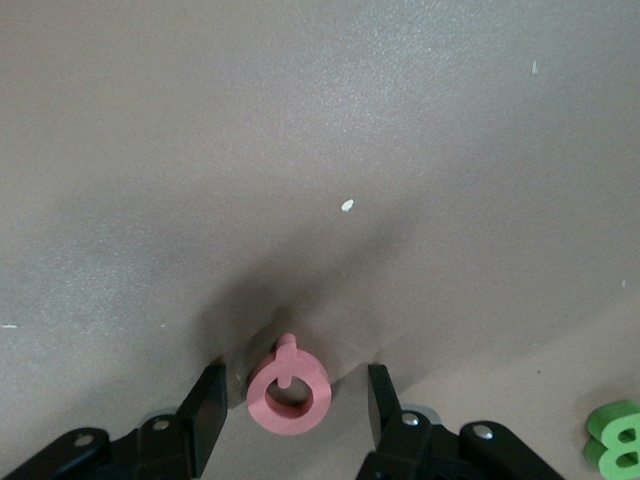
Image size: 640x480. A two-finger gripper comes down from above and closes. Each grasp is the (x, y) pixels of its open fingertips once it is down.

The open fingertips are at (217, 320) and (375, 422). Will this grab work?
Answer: Yes

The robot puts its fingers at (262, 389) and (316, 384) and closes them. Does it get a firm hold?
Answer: No

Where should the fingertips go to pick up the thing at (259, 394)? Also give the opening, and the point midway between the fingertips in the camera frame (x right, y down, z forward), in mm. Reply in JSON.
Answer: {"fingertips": [[222, 386], [355, 388]], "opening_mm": 53, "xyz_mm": [-13, 58, 153]}

